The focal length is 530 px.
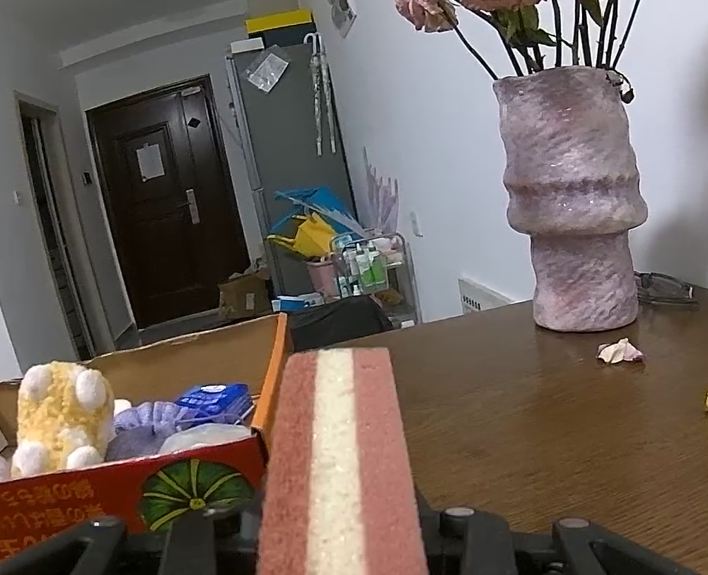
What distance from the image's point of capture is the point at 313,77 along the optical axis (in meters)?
2.86

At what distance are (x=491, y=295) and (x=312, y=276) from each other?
1.59 metres

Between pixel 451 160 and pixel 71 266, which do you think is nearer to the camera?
pixel 451 160

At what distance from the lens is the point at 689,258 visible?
1.819 ft

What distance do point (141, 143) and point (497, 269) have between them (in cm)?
406.8

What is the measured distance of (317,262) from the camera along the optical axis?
8.567ft

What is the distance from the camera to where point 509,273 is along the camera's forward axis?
3.819 feet

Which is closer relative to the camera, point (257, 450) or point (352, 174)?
point (257, 450)

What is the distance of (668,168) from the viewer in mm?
561

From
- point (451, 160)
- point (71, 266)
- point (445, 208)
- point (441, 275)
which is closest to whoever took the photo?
point (451, 160)

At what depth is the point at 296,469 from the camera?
101mm

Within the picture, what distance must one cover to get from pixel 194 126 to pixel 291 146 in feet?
6.49

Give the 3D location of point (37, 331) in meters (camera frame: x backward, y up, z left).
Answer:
(-2.722, -0.204, 1.879)

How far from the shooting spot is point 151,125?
172.01 inches

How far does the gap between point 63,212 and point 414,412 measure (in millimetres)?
3960

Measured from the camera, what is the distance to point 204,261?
467.0 centimetres

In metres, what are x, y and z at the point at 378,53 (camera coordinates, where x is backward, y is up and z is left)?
(-1.790, 0.860, -0.090)

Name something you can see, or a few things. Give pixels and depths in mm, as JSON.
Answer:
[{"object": "long pink-and-cream sponge block", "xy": [341, 481], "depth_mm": 98}]
